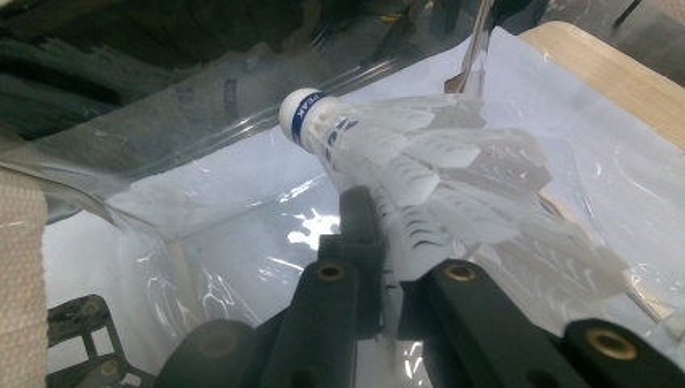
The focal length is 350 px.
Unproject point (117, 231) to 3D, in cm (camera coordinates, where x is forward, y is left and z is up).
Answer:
(24.9, 16.1, -2.8)

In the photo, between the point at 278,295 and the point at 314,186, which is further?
the point at 314,186

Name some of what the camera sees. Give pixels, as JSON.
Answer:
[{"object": "white feathered shuttlecock", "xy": [420, 152]}]

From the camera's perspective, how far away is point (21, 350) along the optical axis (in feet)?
0.294

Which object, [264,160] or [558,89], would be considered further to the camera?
[558,89]

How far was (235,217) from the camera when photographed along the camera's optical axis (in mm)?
253

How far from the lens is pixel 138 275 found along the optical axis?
23.1 centimetres

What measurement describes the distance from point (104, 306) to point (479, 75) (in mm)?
249

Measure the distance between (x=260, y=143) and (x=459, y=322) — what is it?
0.256 metres

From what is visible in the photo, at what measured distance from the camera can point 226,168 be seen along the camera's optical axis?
0.909ft

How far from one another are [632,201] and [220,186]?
0.987 feet

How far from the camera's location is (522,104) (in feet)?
1.001

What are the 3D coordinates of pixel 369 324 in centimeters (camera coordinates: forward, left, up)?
(8.0, -0.6, -3.0)

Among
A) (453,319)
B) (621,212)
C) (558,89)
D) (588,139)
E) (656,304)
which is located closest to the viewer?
(453,319)

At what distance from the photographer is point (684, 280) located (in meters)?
0.217

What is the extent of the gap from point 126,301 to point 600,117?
38.5cm

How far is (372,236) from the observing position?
8.1cm

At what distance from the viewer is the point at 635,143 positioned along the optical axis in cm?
27.6
